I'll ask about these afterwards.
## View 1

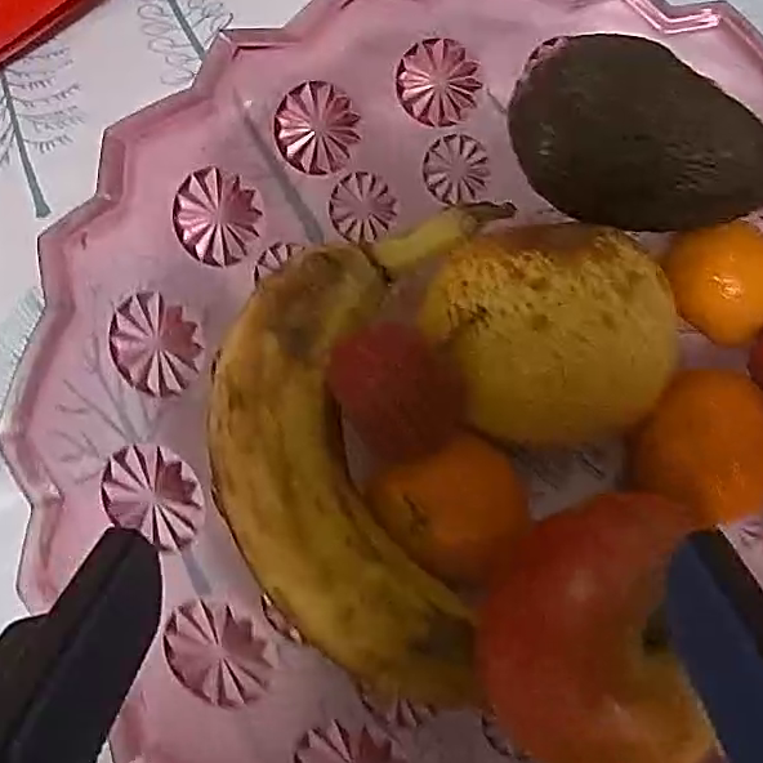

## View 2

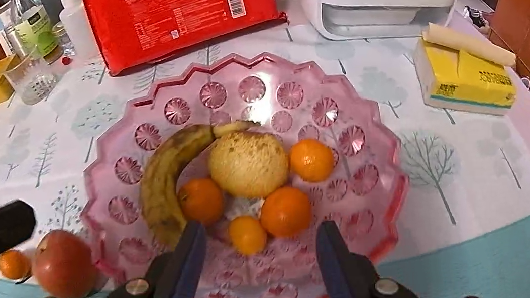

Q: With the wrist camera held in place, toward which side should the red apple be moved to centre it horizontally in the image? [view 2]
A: right
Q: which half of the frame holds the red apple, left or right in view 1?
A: right
